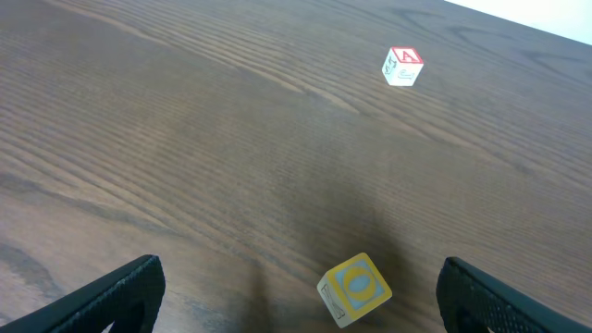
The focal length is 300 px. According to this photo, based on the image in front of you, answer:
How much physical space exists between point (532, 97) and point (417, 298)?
0.32m

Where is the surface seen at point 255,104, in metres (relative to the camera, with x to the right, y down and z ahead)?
(-0.041, -0.061, 0.291)

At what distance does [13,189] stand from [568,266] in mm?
418

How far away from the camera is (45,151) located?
0.23 meters

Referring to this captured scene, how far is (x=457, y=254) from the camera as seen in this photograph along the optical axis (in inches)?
8.92

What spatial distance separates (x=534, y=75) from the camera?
15.71 inches

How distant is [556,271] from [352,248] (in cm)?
16.2

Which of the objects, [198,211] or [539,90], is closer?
[198,211]

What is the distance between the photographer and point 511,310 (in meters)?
0.06

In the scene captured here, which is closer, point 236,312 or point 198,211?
point 236,312

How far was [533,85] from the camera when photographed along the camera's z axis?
385 millimetres

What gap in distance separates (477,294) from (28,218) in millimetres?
257

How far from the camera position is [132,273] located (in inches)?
3.14

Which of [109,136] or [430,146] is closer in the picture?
[109,136]

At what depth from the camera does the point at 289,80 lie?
12.62 inches

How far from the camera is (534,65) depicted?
16.38 inches

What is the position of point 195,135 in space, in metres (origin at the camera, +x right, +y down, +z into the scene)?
(-0.089, -0.027, 0.259)

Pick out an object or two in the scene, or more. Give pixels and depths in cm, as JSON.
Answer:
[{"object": "yellow cube", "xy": [354, 290], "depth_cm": 17.0}]
